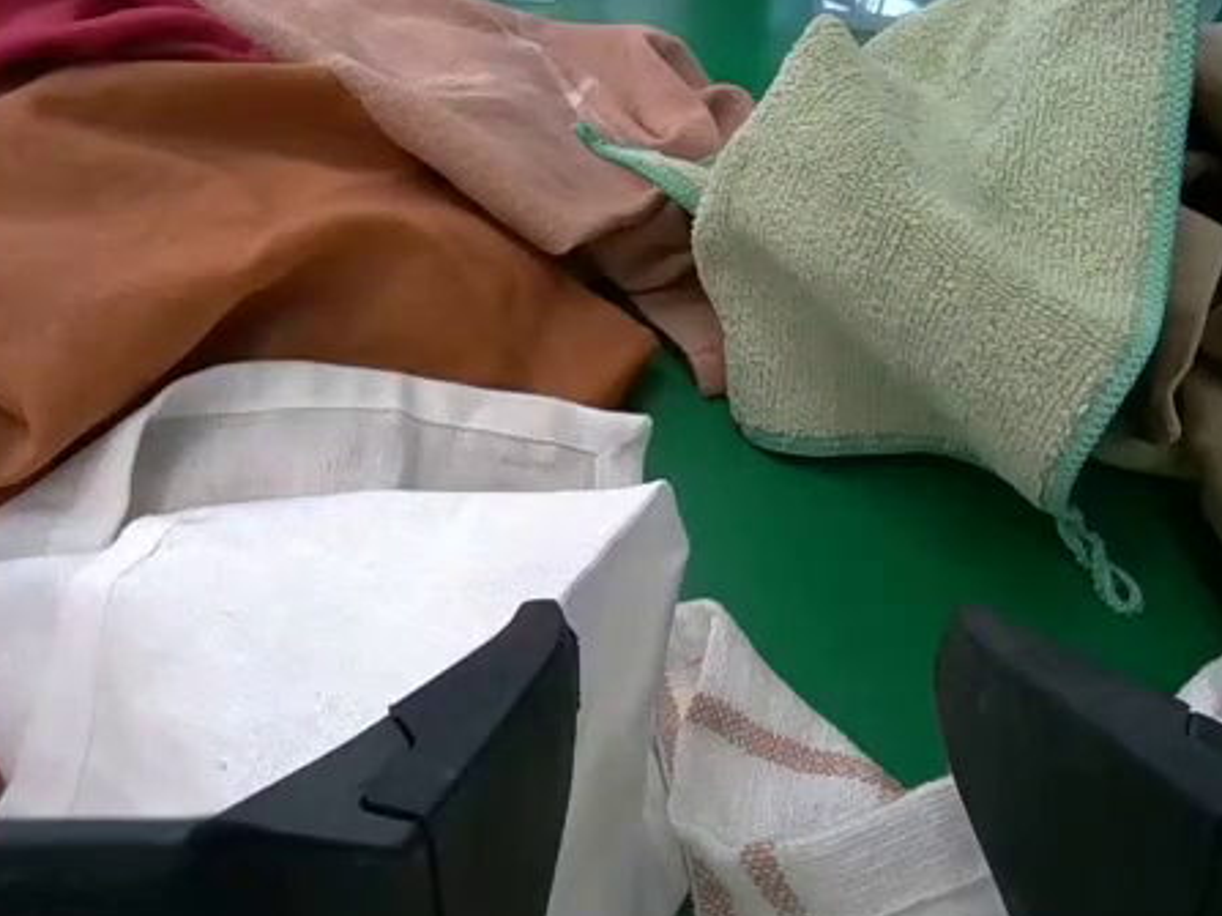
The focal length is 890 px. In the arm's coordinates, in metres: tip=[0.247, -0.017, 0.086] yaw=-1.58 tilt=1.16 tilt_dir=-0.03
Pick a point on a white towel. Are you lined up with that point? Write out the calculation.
White towel: at (313, 594)
Where the gripper would land if lowered straight down: (704, 913)
Offset right in the image ≈ -0.070 m
Offset up in the image ≈ 0.030 m
Image right, in the arm's axes = (cos(yaw), sin(yaw)) = (cos(-1.58), sin(-1.58)) = (-0.009, -1.000)
Image up, in the arm's axes = (-sin(yaw), cos(yaw)) = (1.000, -0.009)
Move = offset right * image right + offset up * image up = -0.070 * (-0.009, -1.000) + 0.030 * (1.000, -0.009) = (0.031, 0.070) m
Target = tip + move = (0.247, -0.017) + (0.031, 0.070) = (0.278, 0.053) m
Distance to move = sqrt(0.031^2 + 0.070^2) = 0.077 m
Lined up (within 0.02 m)? 0.077 >= 0.02, so no
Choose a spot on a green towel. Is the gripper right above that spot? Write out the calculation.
Green towel: at (952, 241)
Where the gripper would land if lowered straight down: (704, 913)
Offset right in the image ≈ 0.055 m
Offset up in the image ≈ 0.123 m
Image right, in the arm's axes = (cos(yaw), sin(yaw)) = (cos(-1.58), sin(-1.58)) = (-0.009, -1.000)
Image up, in the arm's axes = (-sin(yaw), cos(yaw)) = (1.000, -0.009)
Move = offset right * image right + offset up * image up = 0.055 * (-0.009, -1.000) + 0.123 * (1.000, -0.009) = (0.123, -0.056) m
Target = tip + move = (0.247, -0.017) + (0.123, -0.056) = (0.370, -0.073) m
Distance to move = sqrt(0.123^2 + (-0.056)^2) = 0.135 m
Lined up (within 0.02 m)? 0.135 >= 0.02, so no
